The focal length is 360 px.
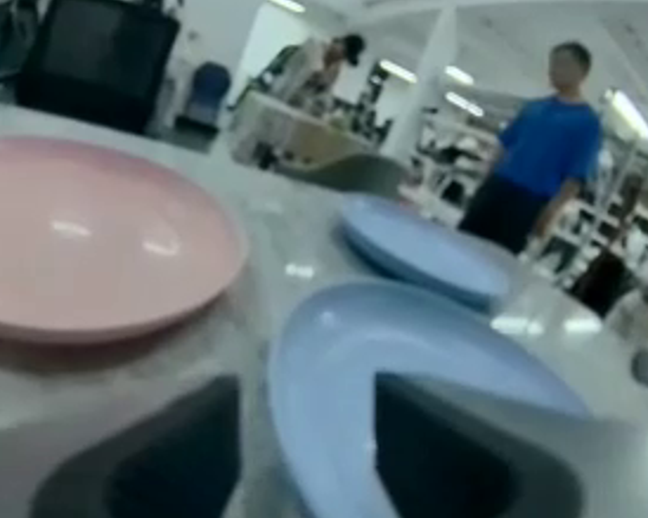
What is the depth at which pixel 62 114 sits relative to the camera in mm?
916

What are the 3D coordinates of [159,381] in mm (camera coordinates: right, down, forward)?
(-81, 63, 166)

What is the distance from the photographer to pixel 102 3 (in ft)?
2.868

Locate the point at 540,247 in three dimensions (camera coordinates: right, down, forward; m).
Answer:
(1.392, -0.044, 2.120)

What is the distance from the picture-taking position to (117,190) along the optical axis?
0.287 metres

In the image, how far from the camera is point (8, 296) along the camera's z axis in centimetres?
14.6

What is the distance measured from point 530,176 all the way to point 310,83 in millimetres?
1519

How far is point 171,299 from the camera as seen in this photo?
199mm

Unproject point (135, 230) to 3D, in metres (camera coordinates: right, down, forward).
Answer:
(-0.150, -0.020, 0.261)

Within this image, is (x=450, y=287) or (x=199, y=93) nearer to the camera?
(x=450, y=287)

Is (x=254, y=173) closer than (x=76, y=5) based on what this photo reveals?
Yes

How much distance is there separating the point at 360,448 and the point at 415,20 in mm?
4987

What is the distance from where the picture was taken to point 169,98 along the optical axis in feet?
10.444

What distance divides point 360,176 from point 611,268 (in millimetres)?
1913

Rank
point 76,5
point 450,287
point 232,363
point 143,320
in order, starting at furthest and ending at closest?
point 76,5 > point 450,287 > point 232,363 > point 143,320

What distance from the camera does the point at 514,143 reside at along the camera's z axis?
5.240 ft

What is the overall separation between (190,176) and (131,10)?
1.011m

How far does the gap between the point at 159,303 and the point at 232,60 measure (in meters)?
4.044

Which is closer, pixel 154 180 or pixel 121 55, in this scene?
pixel 154 180

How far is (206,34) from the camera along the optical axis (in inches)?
125.76

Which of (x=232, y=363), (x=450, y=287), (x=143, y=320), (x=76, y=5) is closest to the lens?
(x=143, y=320)

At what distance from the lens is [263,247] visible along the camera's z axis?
339 mm

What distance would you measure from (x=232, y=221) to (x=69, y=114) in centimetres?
107.7
